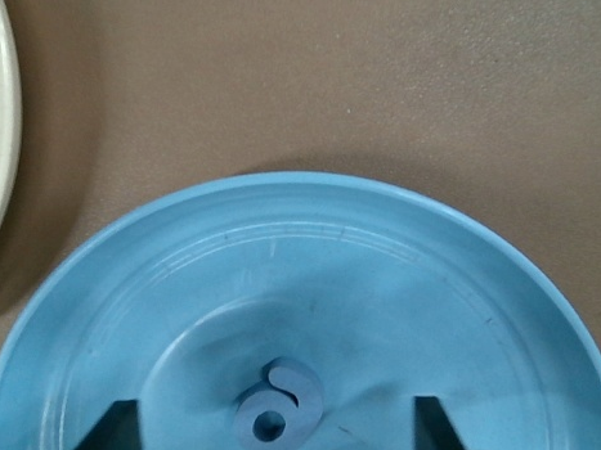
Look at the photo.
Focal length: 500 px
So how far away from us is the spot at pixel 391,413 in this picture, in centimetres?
16.7 centimetres

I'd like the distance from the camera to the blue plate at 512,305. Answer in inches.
5.9 inches

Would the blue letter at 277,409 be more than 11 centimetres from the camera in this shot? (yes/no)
yes

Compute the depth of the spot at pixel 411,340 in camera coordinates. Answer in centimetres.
16.3 centimetres

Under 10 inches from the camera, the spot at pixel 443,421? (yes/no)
yes

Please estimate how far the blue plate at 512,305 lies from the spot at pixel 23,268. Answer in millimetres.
163 millimetres

